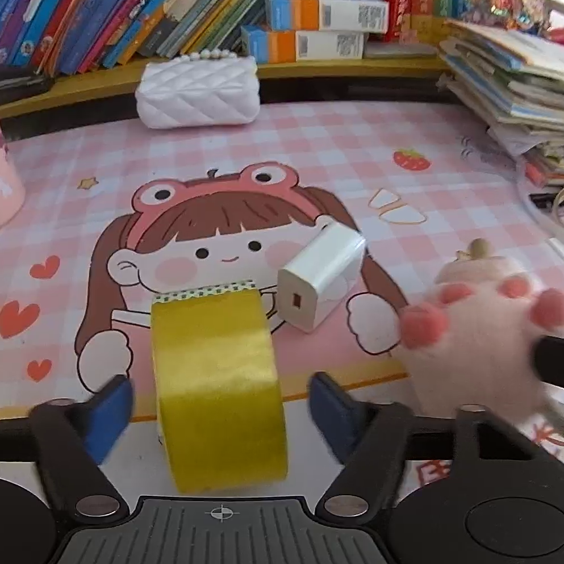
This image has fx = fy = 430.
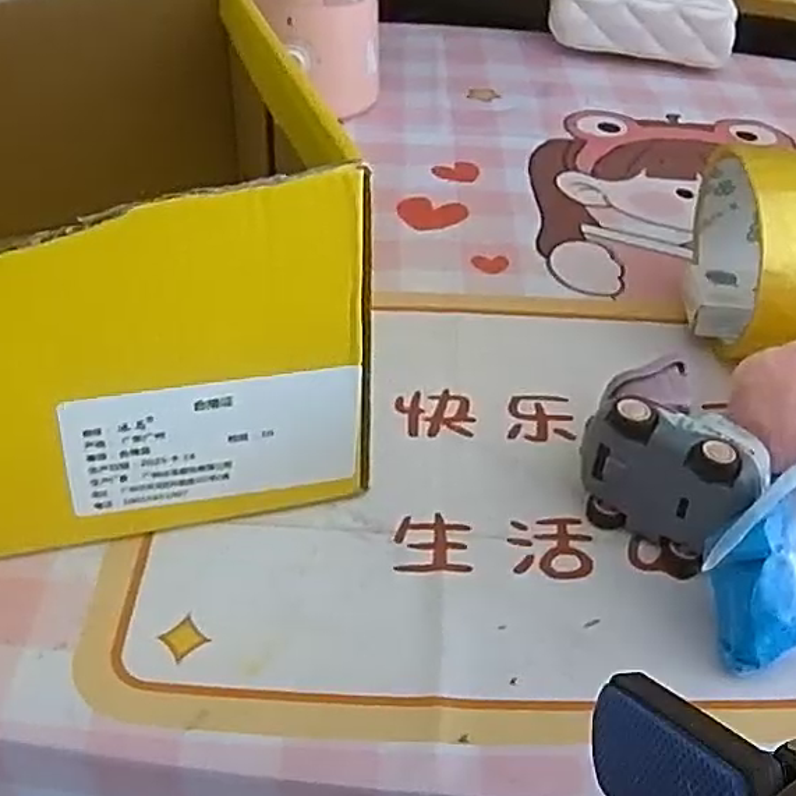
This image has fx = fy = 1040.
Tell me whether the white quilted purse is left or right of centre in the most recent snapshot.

Right.

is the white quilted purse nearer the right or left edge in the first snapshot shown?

Left.

